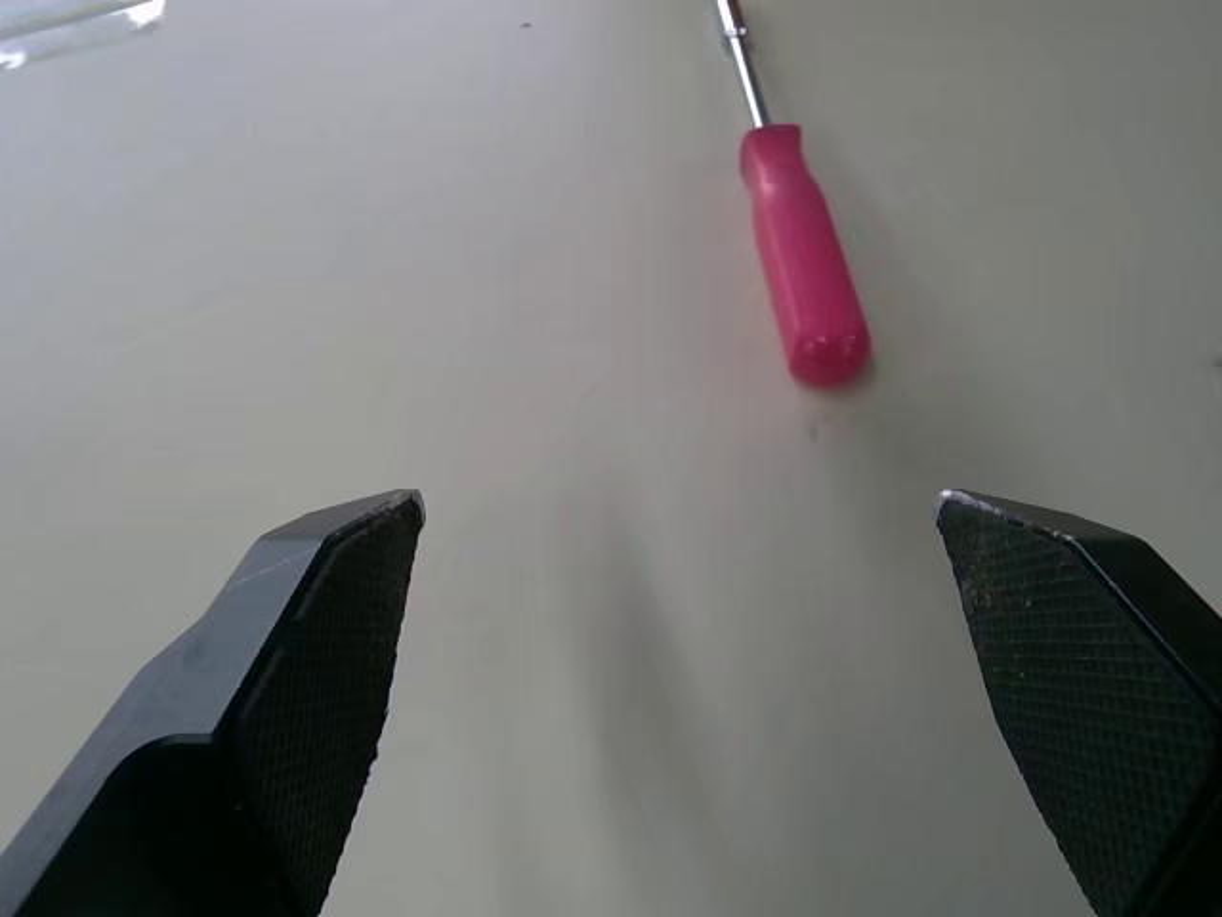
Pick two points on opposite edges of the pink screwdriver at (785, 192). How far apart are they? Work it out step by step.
Actual span ≈ 1.9 cm
Edge pixels: (750, 202), (819, 183)
Span in pixels = √((819 - 750)² + (202 - 183)²) = 72 px
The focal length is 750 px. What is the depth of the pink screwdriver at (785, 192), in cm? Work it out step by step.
Distance from the camera = focal length × actual span / span in pixels = 750 × 1.9 / 72 = 19.8 cm
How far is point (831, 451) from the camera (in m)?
0.180
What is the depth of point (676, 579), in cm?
16.9
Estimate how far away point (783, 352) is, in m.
0.194
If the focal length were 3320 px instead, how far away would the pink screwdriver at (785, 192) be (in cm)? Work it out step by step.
Distance from the camera = focal length × actual span / span in pixels = 3320 × 1.9 / 72 = 87.6 cm
